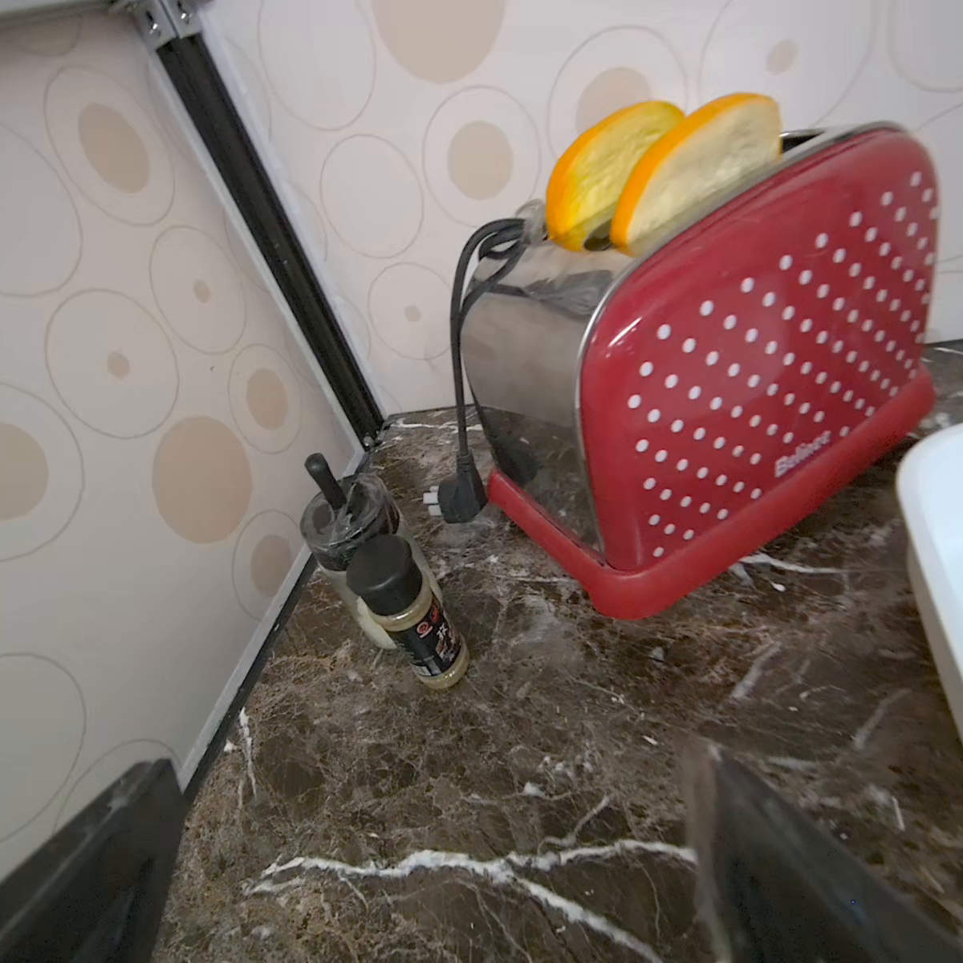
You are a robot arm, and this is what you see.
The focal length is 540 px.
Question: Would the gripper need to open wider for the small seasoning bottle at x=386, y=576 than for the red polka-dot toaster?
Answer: no

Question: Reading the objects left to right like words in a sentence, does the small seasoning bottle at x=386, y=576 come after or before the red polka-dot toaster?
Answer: before

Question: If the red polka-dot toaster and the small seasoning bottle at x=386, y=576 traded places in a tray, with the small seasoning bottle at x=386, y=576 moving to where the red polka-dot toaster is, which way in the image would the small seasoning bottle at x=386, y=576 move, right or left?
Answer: right

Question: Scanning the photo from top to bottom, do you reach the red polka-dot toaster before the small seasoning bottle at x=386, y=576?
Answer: yes

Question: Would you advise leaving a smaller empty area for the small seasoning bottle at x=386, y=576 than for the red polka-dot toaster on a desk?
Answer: yes

